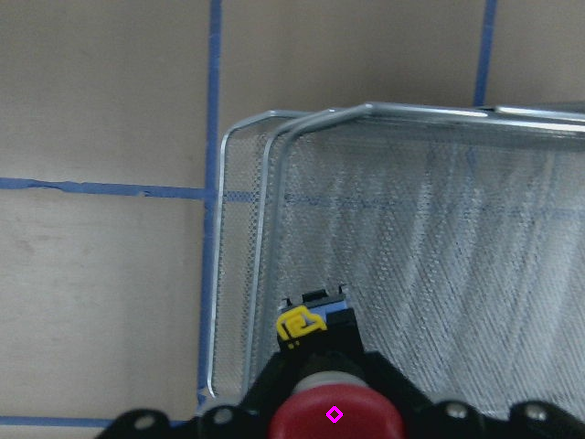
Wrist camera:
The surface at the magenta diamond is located 4 centimeters from the end effector's fingertips.
